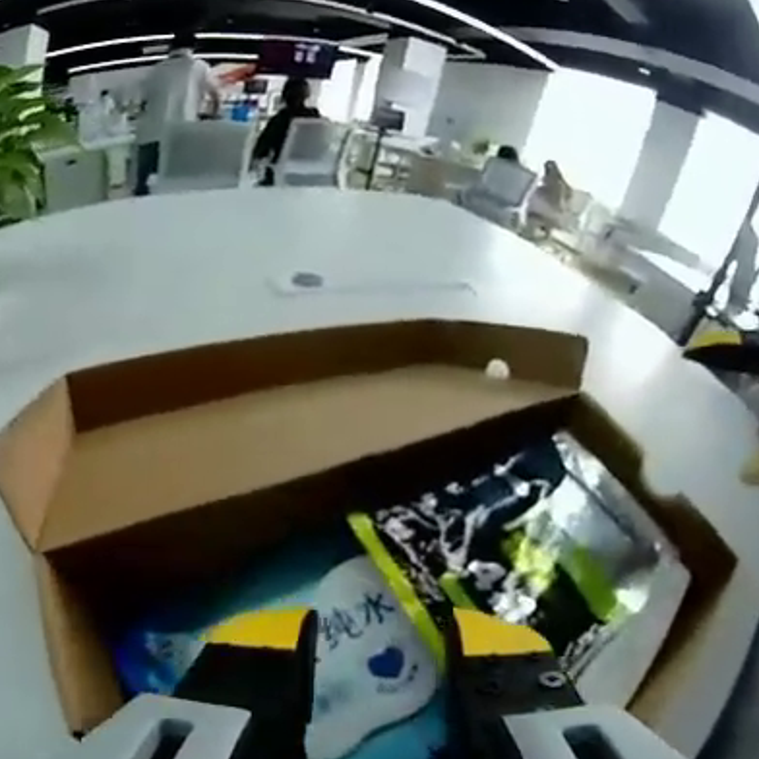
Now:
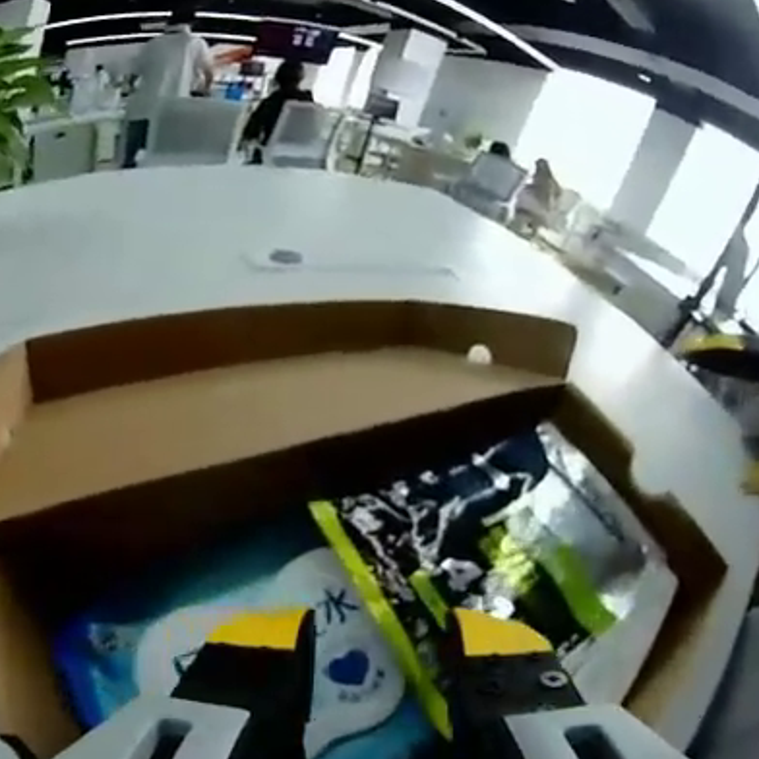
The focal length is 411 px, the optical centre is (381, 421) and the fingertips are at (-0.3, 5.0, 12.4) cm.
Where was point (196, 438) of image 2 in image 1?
[235, 464]
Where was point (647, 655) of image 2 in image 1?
[661, 647]
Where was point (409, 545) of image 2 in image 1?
[438, 550]
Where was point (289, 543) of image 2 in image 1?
[330, 552]
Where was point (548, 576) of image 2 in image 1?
[567, 574]
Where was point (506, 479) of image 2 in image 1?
[526, 486]
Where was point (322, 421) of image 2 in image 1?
[352, 443]
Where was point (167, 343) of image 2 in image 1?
[200, 372]
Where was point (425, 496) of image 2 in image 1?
[451, 506]
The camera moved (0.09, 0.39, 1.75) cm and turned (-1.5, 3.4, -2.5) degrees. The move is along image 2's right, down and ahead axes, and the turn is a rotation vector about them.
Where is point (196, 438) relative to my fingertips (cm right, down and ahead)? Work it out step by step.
In image 1: (235, 464)
Lens distortion: too large to triangulate
Estimated depth ~ 13.9 cm
Right of the camera ~ -6.8 cm
Down from the camera ~ 0.6 cm
Offset = (right, down, depth) - fingertips = (-6.8, 0.6, 13.9) - (-0.3, 5.0, 12.4) = (-6.5, -4.4, 1.5) cm
Is that point where the fingertips would close? no
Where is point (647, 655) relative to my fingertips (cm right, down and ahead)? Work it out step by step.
In image 1: (661, 647)
Lens distortion: too large to triangulate
Estimated depth ~ 13.7 cm
Right of the camera ~ 12.3 cm
Down from the camera ~ 10.8 cm
Offset = (right, down, depth) - fingertips = (12.3, 10.8, 13.7) - (-0.3, 5.0, 12.4) = (12.6, 5.8, 1.3) cm
Is that point where the fingertips would close? no
